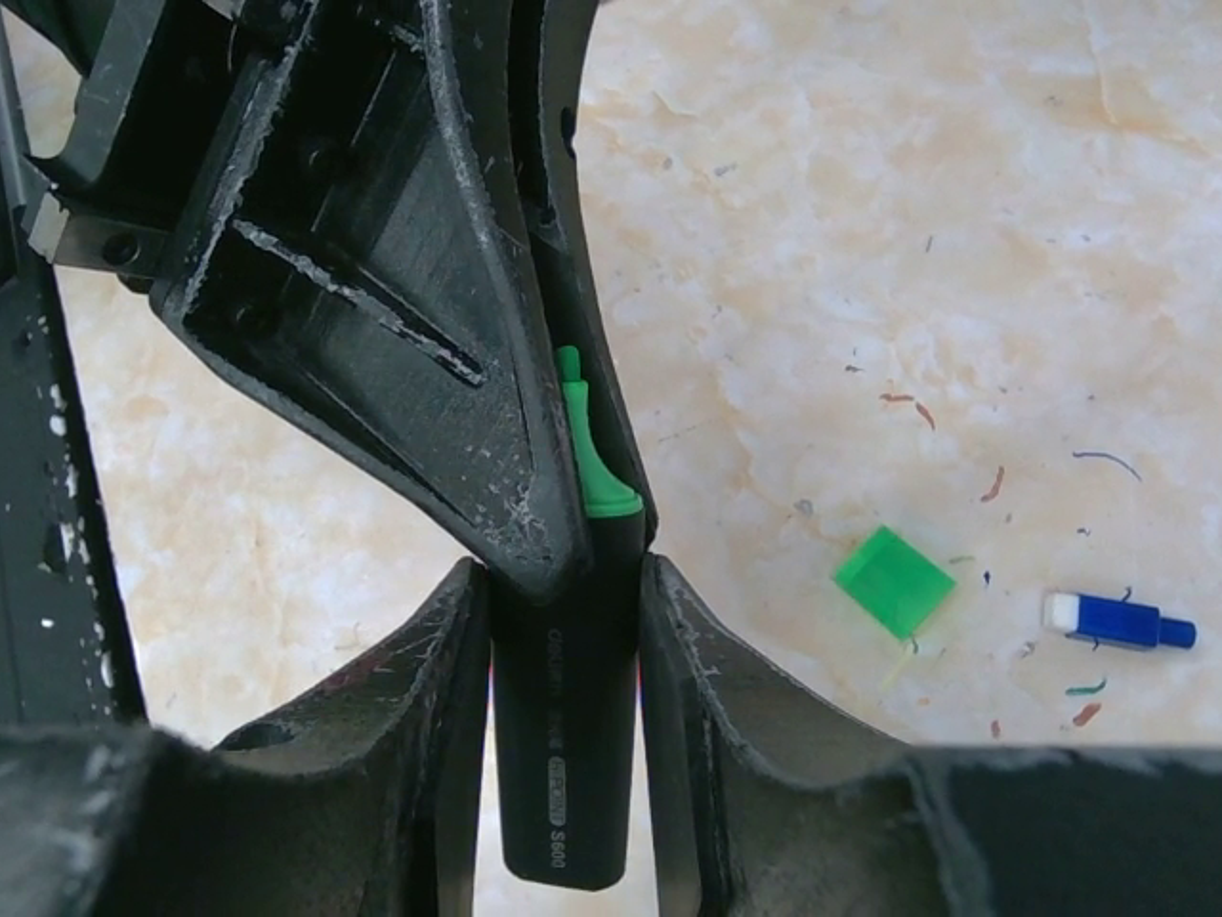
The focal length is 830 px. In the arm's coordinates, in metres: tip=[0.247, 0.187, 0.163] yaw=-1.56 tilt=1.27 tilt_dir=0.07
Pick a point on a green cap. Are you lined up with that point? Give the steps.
Green cap: at (611, 501)
Where the gripper would land if it went straight down: (570, 578)
Gap right in the image ≈ 0.010 m
Gap up in the image ≈ 0.009 m
Image right, in the arm's axes = (cos(yaw), sin(yaw)) = (cos(-1.56), sin(-1.56)) = (0.011, -1.000)
Image up, in the arm's axes = (-sin(yaw), cos(yaw)) = (1.000, 0.011)
Move = gap right · image right + gap up · image up = 0.010 · (0.011, -1.000) + 0.009 · (1.000, 0.011) = (0.009, -0.010) m
Target = tip + move = (0.247, 0.187) + (0.009, -0.010) = (0.256, 0.177) m
Distance to move = √(0.009² + (-0.010)²) = 0.013 m
Lined up (within 0.02 m)? 0.013 < 0.02, so yes
